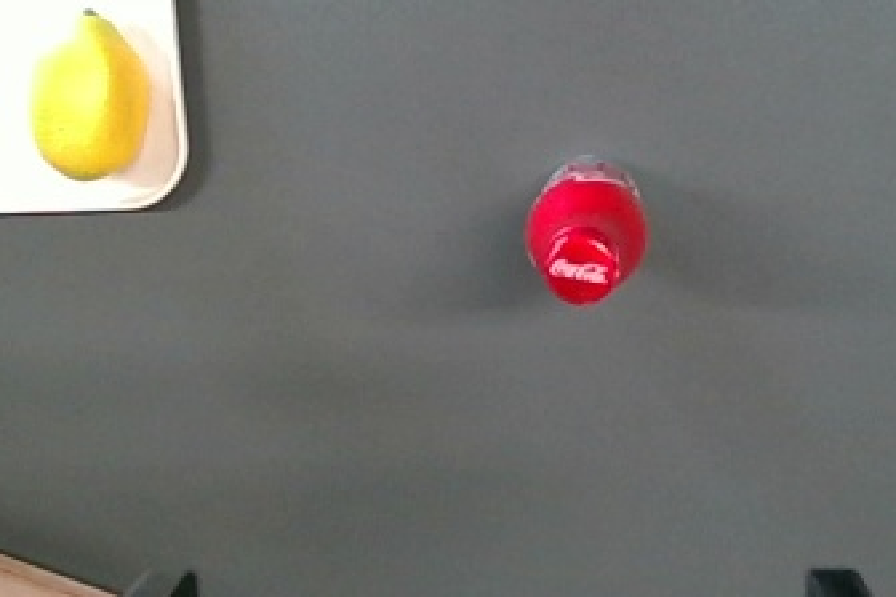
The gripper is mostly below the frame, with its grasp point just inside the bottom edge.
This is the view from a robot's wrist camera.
**what depth is the yellow lemon at
A) 94.6 cm
B) 335.1 cm
C) 178.1 cm
D) 50.3 cm**
D

**Align with the small slim red coke bottle: left or right?
A) left
B) right**
B

**Along the tool's pointing axis, how far past the tip is the small slim red coke bottle?
A) 41.1 cm
B) 26.1 cm**
B

**Checking alignment with the yellow lemon: does the arm go left or right?
A) right
B) left**
B

